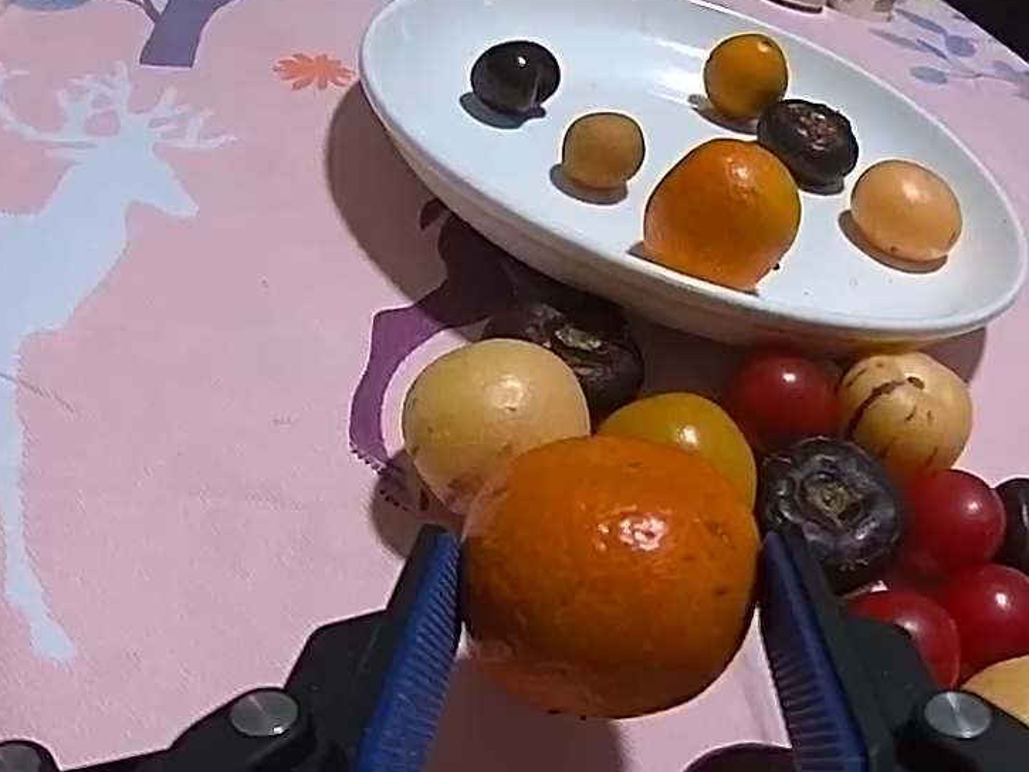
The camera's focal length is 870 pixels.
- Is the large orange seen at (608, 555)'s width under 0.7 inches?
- No
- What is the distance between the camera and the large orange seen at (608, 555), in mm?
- The large orange seen at (608, 555) sits 110 millimetres from the camera.
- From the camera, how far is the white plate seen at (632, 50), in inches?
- The camera sees the white plate seen at (632, 50) at a depth of 15.6 inches.
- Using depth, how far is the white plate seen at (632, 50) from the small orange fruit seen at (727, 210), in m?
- A string stretched from the white plate seen at (632, 50) to the small orange fruit seen at (727, 210) would measure 0.190 metres.
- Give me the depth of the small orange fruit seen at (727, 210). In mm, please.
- The depth of the small orange fruit seen at (727, 210) is 235 millimetres.
